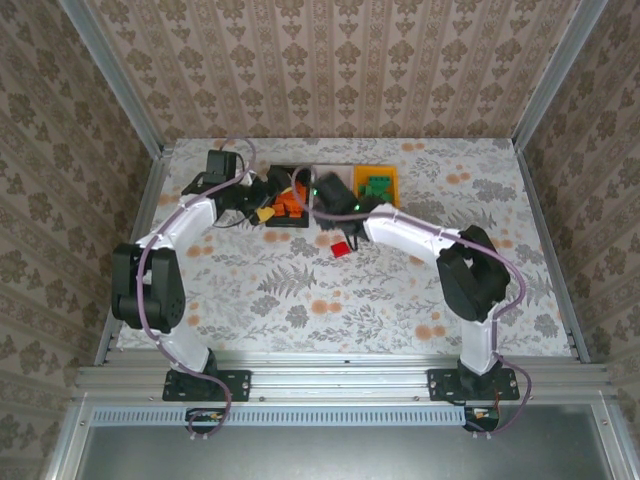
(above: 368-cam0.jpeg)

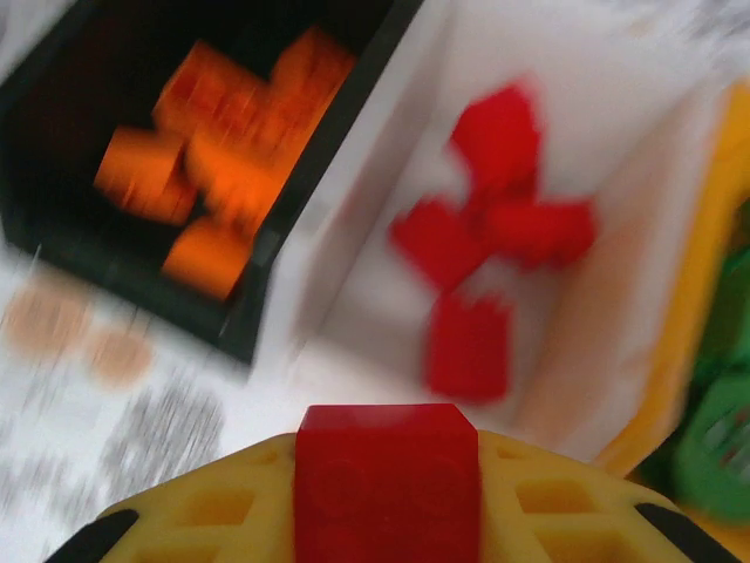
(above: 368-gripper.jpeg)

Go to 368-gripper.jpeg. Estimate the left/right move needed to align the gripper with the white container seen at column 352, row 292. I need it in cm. 1.3 left
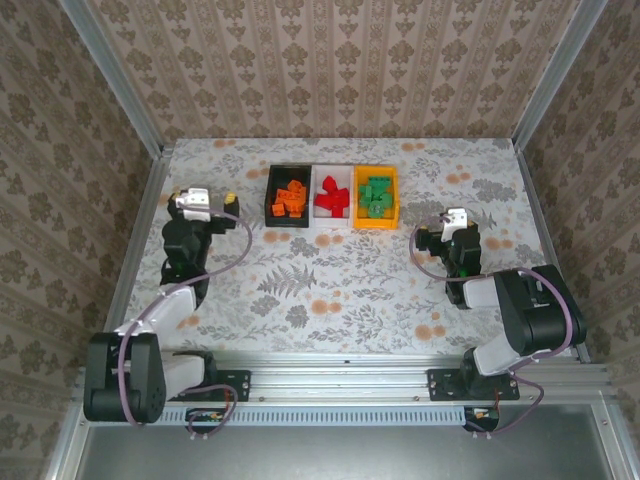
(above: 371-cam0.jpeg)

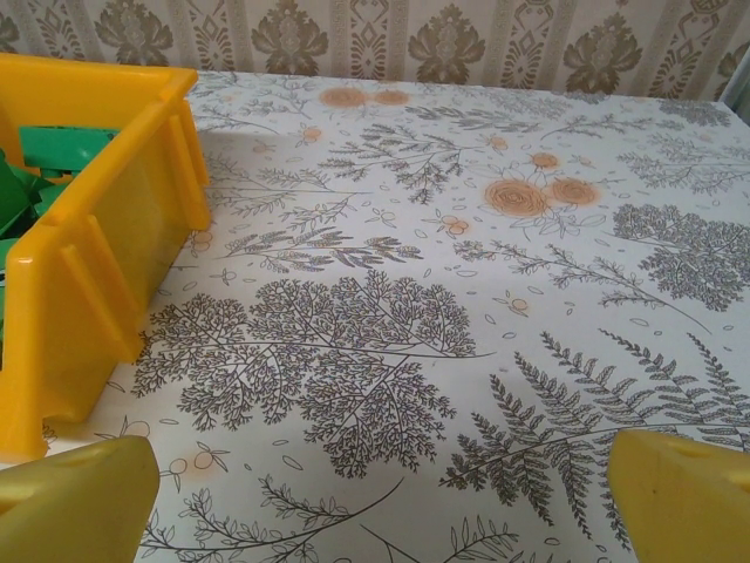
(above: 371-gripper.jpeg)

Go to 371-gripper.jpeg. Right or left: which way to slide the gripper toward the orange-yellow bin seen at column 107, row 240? left
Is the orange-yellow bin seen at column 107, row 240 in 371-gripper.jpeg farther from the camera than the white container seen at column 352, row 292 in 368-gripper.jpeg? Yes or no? no
